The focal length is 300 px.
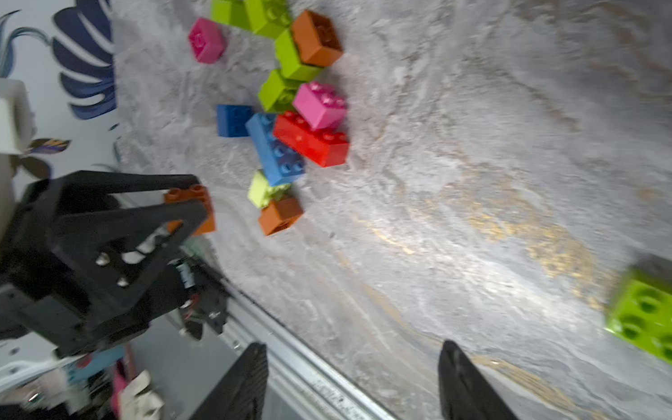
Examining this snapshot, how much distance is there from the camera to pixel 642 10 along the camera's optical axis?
13.5 cm

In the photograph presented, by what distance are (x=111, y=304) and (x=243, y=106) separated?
0.201m

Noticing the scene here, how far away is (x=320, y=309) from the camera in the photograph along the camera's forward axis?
0.324m

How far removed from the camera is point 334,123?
0.252 m

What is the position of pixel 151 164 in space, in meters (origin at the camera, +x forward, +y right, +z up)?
(0.507, -0.298, 0.072)

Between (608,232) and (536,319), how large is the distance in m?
0.068

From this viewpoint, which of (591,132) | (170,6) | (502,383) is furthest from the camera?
(170,6)

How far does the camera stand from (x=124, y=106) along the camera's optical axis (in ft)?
1.743

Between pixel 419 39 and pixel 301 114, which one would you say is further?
pixel 301 114

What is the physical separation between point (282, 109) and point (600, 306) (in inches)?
10.58

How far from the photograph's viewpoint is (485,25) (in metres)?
0.178

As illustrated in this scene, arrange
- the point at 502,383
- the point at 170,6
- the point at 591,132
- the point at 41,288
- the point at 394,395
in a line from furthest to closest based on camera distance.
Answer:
the point at 170,6 → the point at 394,395 → the point at 502,383 → the point at 41,288 → the point at 591,132

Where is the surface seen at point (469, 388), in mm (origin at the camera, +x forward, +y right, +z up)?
(74, 32, -40)

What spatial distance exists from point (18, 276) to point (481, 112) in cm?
28.4

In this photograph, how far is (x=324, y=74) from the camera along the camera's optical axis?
26.0 centimetres

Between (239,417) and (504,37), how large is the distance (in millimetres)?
216

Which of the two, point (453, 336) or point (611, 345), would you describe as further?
point (453, 336)

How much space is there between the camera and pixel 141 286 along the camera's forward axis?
8.70 inches

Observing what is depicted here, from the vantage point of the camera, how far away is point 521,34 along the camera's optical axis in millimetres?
167

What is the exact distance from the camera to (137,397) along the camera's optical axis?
0.688 m

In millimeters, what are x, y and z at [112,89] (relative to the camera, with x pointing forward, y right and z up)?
(582, -419, 215)

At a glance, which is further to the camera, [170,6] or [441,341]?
[170,6]

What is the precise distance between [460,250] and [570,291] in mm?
68
